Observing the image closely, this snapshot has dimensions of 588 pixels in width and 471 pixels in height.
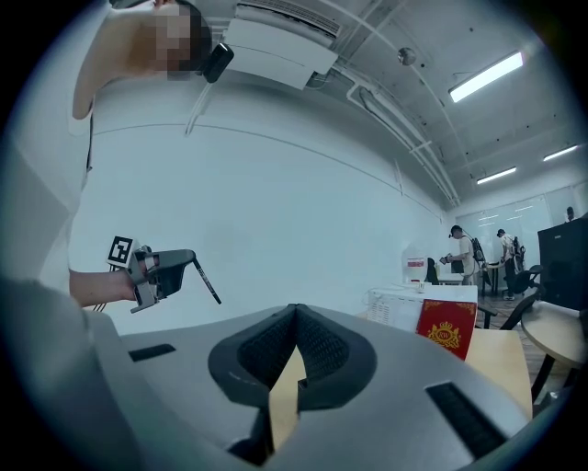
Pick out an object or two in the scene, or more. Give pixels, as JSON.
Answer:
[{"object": "pen", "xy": [207, 281]}]

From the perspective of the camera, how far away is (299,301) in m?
0.89

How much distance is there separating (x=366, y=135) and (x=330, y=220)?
167.4cm

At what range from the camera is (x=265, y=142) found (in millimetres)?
977

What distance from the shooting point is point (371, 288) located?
118.5 cm

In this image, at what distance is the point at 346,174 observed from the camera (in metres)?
1.28

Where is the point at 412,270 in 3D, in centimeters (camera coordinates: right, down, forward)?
(142.3, 43.4, 134.8)

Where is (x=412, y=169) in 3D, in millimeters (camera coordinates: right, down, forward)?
(2439, -1362, 2220)

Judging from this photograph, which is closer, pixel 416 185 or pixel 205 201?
pixel 205 201

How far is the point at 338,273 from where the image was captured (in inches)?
41.37

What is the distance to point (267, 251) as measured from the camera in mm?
858

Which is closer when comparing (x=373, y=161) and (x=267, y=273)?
(x=267, y=273)

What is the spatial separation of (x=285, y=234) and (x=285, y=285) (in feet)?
1.11

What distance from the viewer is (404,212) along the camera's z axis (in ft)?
5.61

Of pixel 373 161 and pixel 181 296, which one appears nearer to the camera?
pixel 181 296

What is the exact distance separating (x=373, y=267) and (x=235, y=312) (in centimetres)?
123.8

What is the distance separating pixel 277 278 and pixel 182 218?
0.69m

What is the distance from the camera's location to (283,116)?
3.657 ft
